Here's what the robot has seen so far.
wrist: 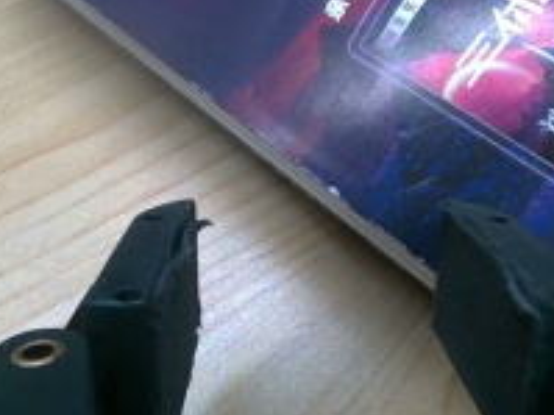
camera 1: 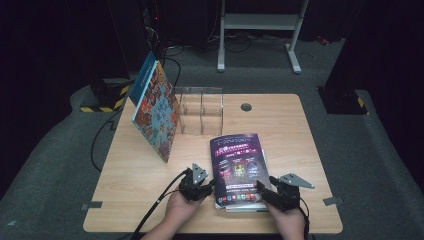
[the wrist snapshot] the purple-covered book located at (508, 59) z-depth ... 10.4cm
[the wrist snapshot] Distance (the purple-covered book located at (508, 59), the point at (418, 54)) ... 1.7cm
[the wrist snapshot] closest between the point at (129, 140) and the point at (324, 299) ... the point at (324, 299)
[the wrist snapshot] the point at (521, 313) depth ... 7.0cm
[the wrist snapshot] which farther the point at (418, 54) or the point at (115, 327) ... the point at (418, 54)
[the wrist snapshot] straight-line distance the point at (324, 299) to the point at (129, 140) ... 6.7cm
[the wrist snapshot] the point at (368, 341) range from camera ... 12.6cm
